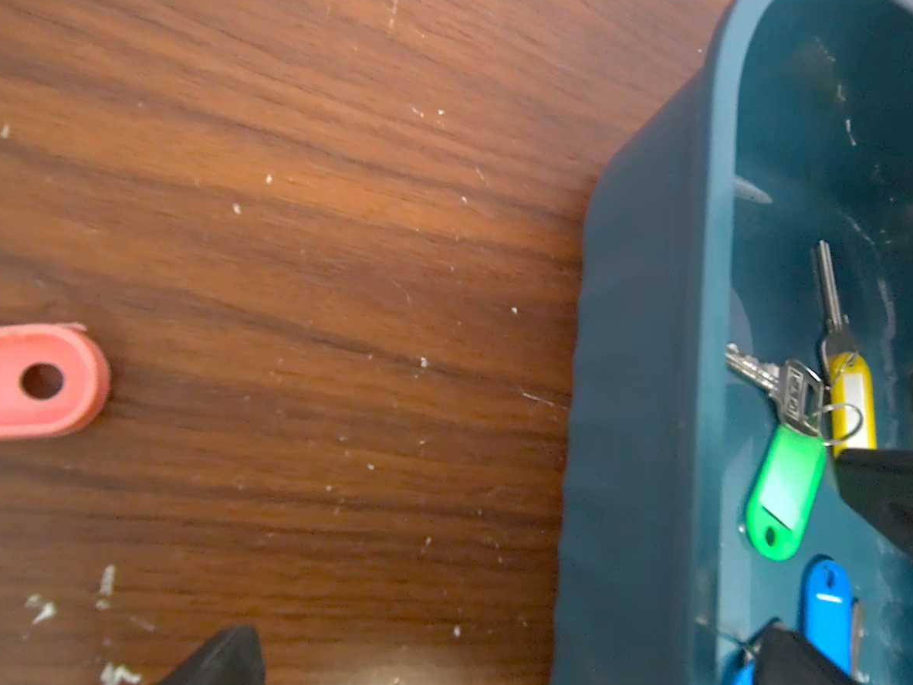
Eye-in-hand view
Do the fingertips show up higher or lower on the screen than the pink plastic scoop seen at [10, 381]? In the picture, the fingertips appear lower than the pink plastic scoop seen at [10, 381].
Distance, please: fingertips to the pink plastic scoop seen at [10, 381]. Distance is 9.9 cm.
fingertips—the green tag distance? Distance is 11.8 cm.
